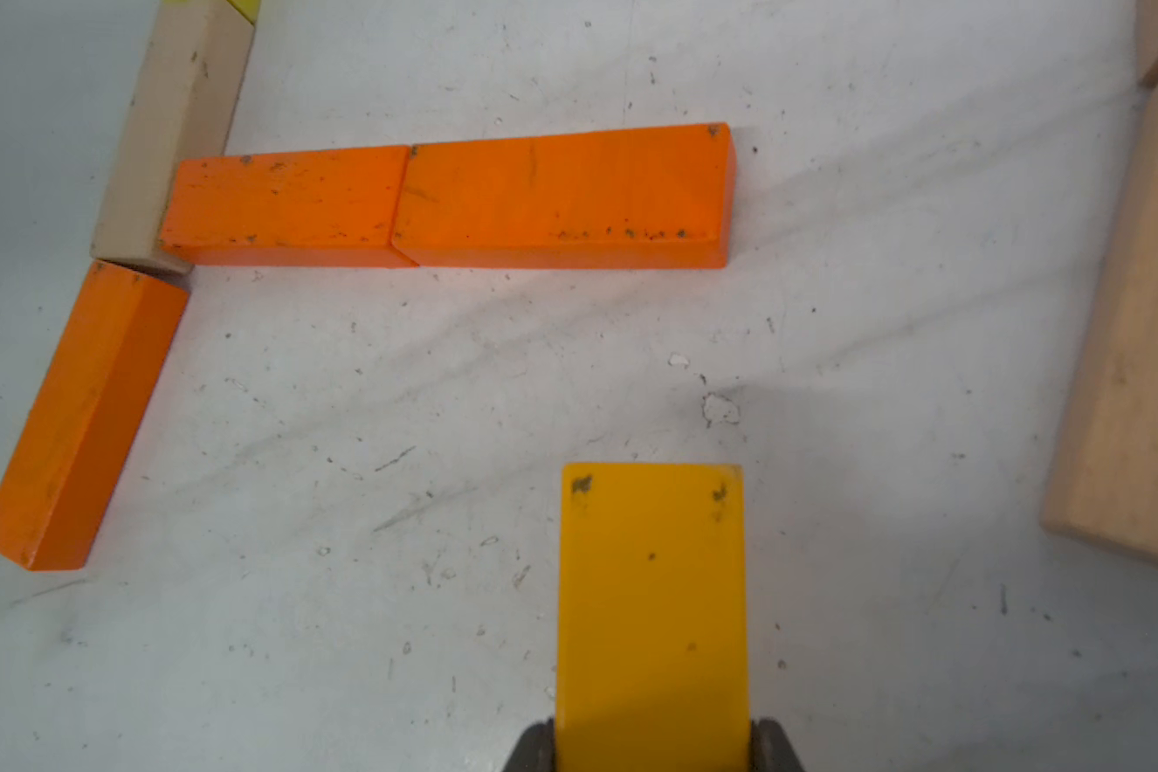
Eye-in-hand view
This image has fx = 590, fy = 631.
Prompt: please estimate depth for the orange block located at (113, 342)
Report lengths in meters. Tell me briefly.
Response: Estimated at 0.181 m.

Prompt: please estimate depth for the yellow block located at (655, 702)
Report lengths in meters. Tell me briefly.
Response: Estimated at 0.084 m.

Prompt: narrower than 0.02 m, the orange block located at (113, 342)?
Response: no

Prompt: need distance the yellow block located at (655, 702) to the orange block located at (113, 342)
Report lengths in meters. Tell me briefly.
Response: Approximately 0.201 m.

